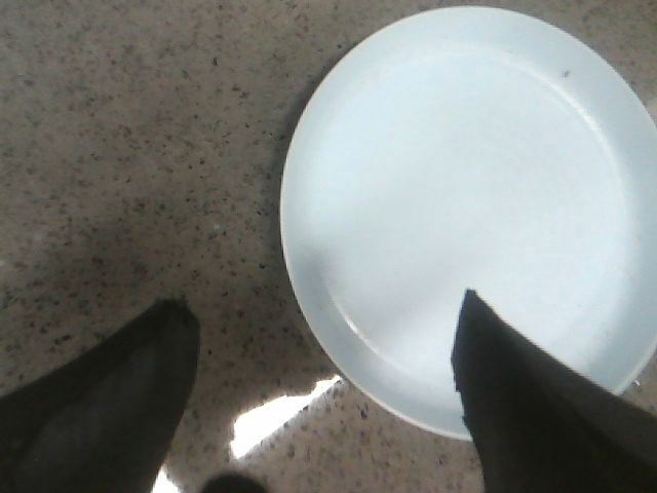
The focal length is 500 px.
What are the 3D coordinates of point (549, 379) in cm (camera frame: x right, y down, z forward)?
(3.5, 2.5, 8.2)

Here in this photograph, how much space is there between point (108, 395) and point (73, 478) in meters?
0.01

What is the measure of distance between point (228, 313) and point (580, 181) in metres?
0.17

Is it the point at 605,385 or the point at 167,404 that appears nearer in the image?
the point at 167,404

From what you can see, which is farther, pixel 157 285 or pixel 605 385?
pixel 605 385

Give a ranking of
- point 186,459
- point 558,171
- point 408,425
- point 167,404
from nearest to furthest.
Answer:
point 167,404 → point 186,459 → point 408,425 → point 558,171

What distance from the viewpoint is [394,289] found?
0.700 feet

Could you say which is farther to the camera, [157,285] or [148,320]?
[157,285]

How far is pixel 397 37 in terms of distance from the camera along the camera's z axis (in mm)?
215

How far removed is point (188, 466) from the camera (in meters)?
0.19

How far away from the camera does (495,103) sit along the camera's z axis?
0.24m

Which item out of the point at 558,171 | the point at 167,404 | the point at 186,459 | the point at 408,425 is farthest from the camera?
the point at 558,171

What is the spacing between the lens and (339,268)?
0.21 metres

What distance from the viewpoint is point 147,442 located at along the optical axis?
0.301 ft

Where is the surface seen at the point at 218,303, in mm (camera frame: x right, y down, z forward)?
(-44, 31, 199)

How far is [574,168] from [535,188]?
24mm

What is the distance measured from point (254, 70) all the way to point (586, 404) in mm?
181

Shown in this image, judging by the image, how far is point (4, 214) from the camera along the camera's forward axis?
185mm

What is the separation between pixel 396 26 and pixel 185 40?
0.288 ft

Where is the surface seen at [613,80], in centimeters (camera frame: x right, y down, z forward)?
(13.0, -6.6, 23.3)

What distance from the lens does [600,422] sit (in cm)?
7.0

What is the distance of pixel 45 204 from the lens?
7.44 inches

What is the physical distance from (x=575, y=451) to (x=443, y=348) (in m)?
0.14
